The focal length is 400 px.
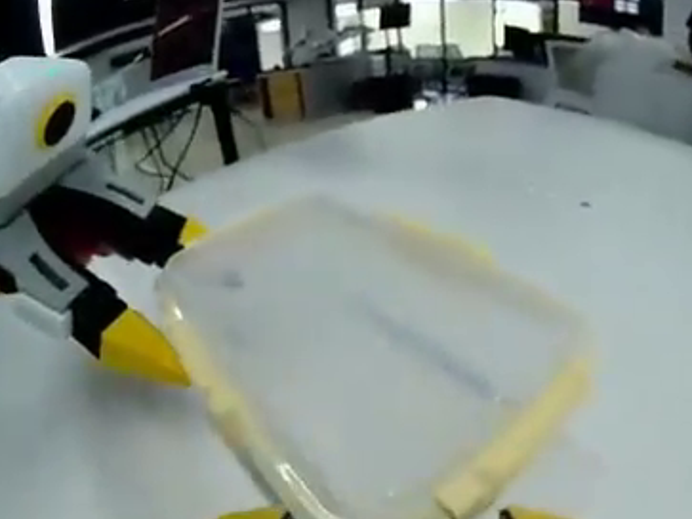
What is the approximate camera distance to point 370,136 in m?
0.656

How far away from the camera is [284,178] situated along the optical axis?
509 millimetres

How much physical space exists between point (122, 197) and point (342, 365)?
15.6cm

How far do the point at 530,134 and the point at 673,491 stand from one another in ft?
1.988

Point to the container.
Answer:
(374, 348)

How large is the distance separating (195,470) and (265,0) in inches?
248.17

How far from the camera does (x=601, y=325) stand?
20.6cm

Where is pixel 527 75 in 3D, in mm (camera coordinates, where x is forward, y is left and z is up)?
(3901, -1927, 2165)

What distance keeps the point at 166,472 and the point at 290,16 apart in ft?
20.478

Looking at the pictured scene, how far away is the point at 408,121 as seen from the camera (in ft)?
2.419

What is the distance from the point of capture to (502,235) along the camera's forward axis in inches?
12.18

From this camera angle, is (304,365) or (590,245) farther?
(590,245)

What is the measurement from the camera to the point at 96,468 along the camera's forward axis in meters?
0.167

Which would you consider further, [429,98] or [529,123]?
[429,98]

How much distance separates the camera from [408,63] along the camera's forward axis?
4.784 m

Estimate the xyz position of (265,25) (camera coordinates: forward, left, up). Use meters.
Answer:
(5.099, 1.216, 3.430)

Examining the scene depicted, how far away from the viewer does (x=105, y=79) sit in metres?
4.470

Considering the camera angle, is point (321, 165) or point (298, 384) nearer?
point (298, 384)
